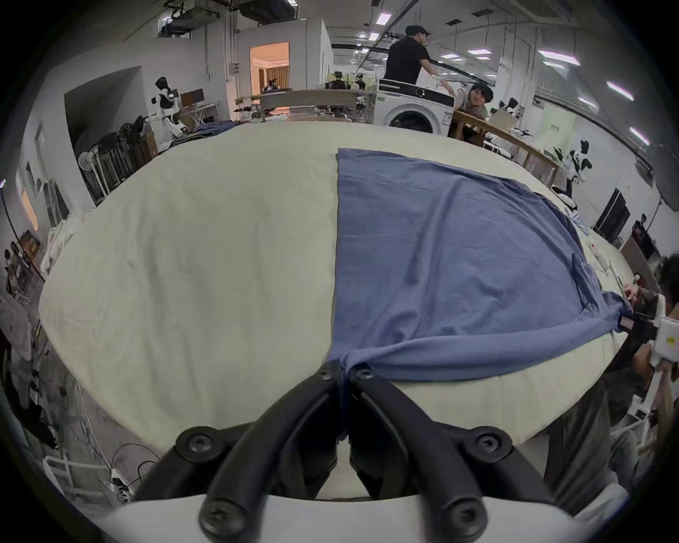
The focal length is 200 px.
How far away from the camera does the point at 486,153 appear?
0.752 m

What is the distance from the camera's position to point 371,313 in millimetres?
158

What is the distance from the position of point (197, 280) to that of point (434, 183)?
14.83 inches

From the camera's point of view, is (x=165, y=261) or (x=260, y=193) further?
(x=260, y=193)

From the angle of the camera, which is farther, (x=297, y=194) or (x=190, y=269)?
(x=297, y=194)

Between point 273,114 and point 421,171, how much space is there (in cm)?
367.3

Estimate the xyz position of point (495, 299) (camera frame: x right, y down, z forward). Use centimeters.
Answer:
(16.1, 2.8, 16.7)

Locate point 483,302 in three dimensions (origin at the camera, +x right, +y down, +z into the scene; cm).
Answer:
(14.2, 3.0, 16.5)

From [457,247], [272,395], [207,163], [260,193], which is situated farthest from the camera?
[207,163]

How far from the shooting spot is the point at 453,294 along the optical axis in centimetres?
17.1

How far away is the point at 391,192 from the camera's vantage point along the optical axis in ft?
0.911

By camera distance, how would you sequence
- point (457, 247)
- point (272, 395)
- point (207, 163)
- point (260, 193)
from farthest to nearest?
1. point (207, 163)
2. point (260, 193)
3. point (457, 247)
4. point (272, 395)

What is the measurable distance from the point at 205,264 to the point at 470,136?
98.79 inches

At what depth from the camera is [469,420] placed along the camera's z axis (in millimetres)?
103

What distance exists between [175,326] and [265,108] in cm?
173.8

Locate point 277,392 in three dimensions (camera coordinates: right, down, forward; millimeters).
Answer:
(-42, 81, 116)

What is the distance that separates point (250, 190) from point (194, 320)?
0.219 m

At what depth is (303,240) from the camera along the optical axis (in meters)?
0.208

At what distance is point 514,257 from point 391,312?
0.221 meters

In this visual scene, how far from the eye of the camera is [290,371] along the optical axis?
12.6 cm

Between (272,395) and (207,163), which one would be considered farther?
(207,163)

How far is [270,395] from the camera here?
4.49 inches

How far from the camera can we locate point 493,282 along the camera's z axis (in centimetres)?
18.3
